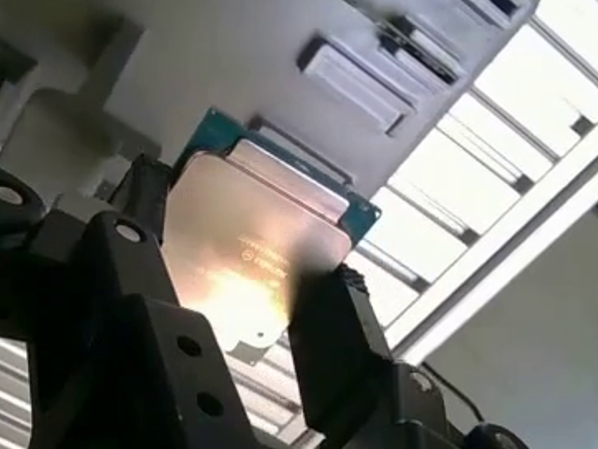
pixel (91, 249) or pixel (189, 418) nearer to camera Closer: pixel (189, 418)
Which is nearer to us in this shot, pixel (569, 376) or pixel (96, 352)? Pixel (96, 352) is in front.
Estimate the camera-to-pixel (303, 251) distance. About 15 centimeters from the camera.
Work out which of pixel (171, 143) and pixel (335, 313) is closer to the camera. Pixel (335, 313).
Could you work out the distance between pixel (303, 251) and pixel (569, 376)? I get 160 centimeters.
